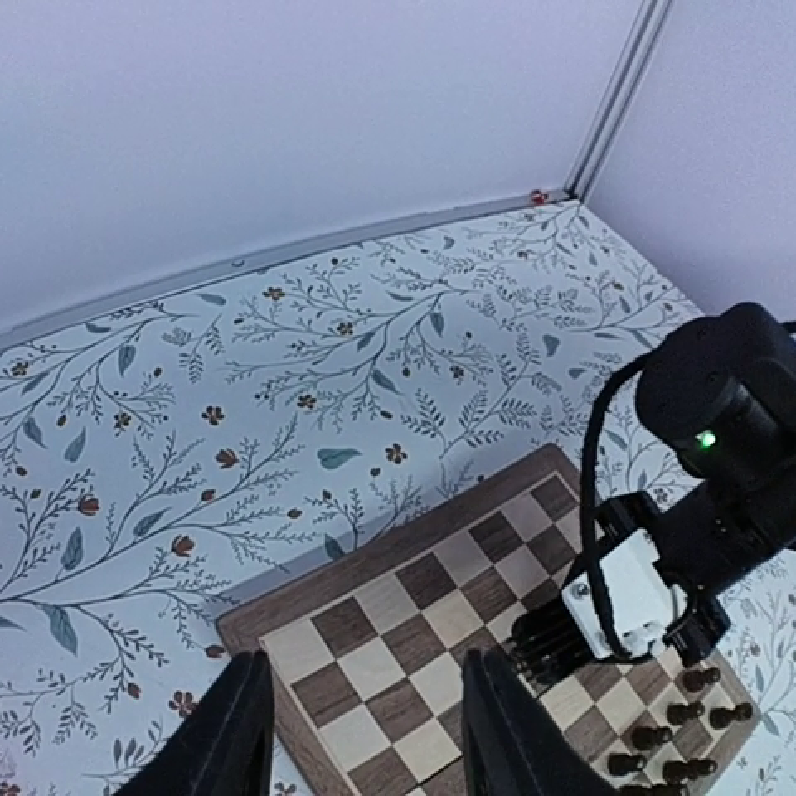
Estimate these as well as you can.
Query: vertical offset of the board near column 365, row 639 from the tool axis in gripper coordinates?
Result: The up/down move of the end effector in its own frame that lines it up with the board near column 365, row 639 is 18.0 cm down.
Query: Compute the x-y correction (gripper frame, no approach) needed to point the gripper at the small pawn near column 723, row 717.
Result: Needs 24.6 cm to the right and 24.3 cm down to point at the small pawn near column 723, row 717.
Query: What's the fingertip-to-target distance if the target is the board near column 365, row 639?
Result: Approximately 23.9 cm.
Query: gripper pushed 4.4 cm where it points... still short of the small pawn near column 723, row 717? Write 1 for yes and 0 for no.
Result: 1
